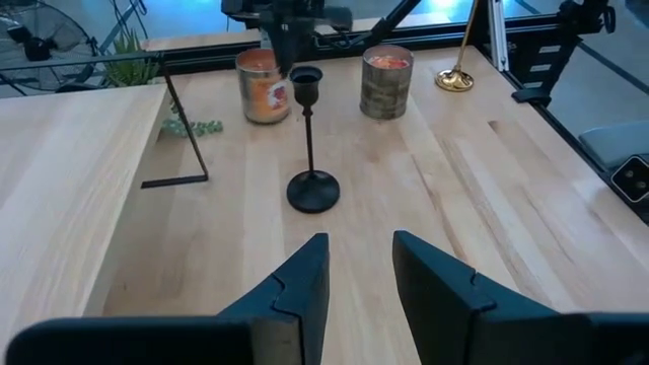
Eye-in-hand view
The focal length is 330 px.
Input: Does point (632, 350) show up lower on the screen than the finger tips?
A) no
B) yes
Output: B)
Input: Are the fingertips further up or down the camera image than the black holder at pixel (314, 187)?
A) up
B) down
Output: B)
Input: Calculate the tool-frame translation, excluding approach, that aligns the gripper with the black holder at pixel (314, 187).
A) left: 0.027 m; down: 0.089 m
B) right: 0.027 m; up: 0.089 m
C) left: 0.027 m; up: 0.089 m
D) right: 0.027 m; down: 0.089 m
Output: A)
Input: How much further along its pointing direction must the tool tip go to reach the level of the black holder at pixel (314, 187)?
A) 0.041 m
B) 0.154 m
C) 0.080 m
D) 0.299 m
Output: D)
